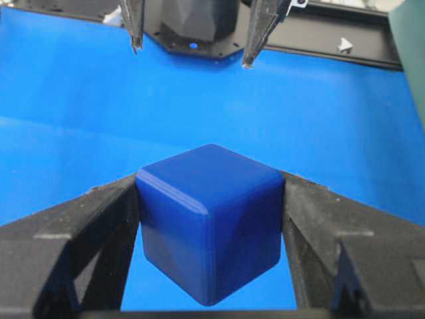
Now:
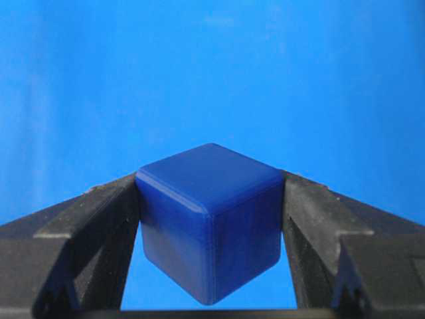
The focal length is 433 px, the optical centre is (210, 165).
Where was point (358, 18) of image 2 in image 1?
hidden
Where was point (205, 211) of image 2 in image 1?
moved
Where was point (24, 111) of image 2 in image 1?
hidden
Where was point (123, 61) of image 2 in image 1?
hidden
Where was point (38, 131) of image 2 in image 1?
hidden
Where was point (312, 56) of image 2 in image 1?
hidden
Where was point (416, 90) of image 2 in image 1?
hidden
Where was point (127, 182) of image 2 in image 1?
on the gripper
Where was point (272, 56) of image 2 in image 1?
hidden
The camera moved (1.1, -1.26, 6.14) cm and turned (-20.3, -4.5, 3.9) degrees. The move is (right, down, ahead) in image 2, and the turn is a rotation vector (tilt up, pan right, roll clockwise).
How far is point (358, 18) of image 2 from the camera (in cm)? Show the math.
Match in image 1: hidden, so can't triangulate
Estimated depth ≈ 45.5 cm
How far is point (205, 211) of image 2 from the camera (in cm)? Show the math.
Match in image 1: it moved, so can't triangulate
Estimated depth ≈ 12.7 cm
